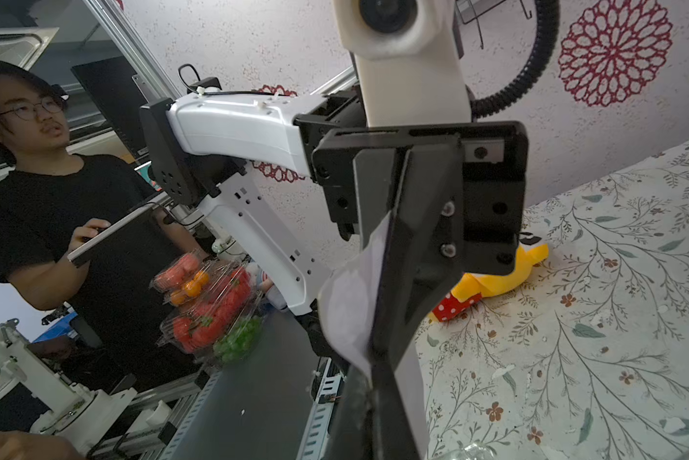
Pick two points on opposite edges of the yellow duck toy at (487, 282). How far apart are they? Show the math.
Real span ≈ 18.7 cm
Endpoints: (434, 321), (543, 242)
Span in pixels = √((543 − 434)² + (321 − 242)²) = 135 px
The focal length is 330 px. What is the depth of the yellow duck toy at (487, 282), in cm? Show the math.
Depth = focal length × real span / span in pixels = 330 × 18.7 / 135 = 45.7 cm
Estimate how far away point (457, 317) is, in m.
0.501
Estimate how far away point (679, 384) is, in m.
0.295
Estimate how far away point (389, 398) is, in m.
0.077
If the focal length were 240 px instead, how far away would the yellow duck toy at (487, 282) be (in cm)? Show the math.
Depth = focal length × real span / span in pixels = 240 × 18.7 / 135 = 33.2 cm
